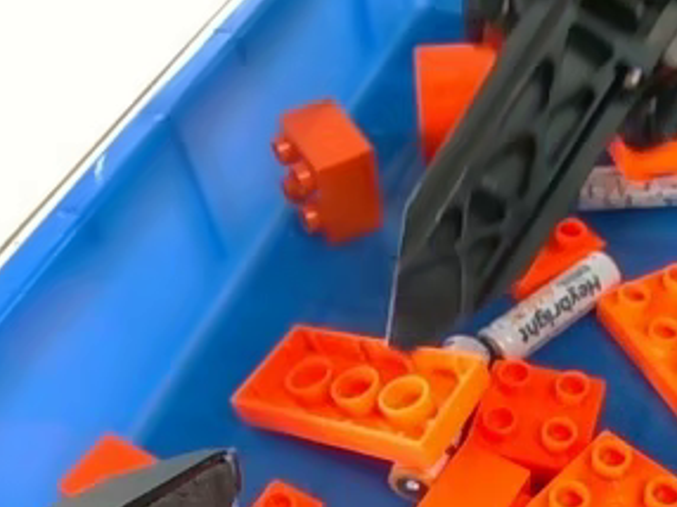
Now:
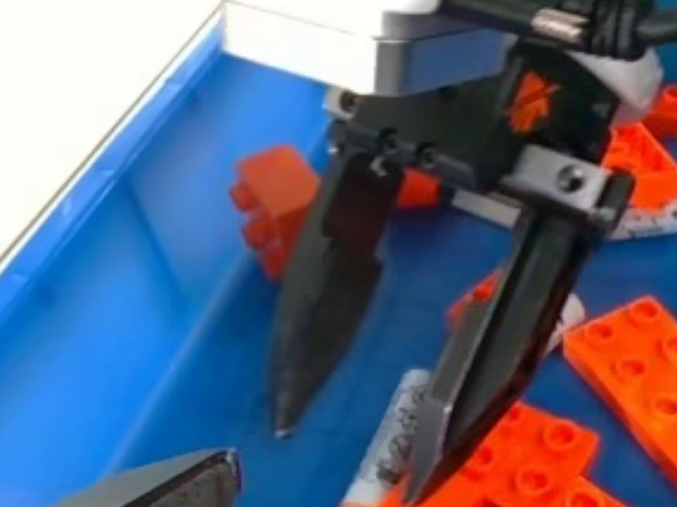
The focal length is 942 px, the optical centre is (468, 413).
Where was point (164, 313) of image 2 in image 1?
[206, 259]
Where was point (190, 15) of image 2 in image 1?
out of view
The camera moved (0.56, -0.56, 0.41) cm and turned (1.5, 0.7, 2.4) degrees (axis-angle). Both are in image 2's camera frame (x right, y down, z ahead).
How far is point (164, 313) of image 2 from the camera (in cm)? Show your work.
Same point in image 1: (206, 259)
Lens distortion: small
With the camera's turn undone = (206, 259) rotated by (-1.5, -0.7, -2.4) degrees = (189, 295)
Disparity in x = 189 - 164 = 25 px
Pixels from centre = 189 - 468 = -279 px
Depth = (focal length * move right - pixels from centre * move ahead) / disparity = (942 * 0.56 - (-279) * 0.41) / 25 = (527.52 - (-114.39)) / 25 = 641.91 / 25 = 25.7 cm
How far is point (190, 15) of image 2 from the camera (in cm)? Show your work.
Same point in image 1: out of view, so can't triangulate
Depth ~ 38.2 cm
